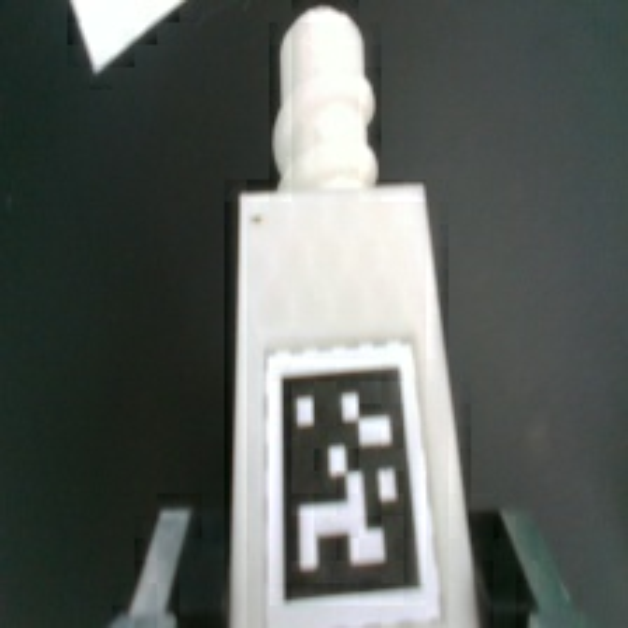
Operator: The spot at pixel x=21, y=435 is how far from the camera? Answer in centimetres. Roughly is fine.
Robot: 15
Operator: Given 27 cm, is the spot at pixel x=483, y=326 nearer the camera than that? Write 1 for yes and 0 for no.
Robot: 1
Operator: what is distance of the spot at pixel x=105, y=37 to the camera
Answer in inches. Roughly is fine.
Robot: 8
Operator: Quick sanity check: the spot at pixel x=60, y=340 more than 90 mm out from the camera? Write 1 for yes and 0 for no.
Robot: 1
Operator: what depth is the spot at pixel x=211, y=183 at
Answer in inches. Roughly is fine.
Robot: 7
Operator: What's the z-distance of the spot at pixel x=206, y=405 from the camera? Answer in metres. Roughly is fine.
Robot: 0.16
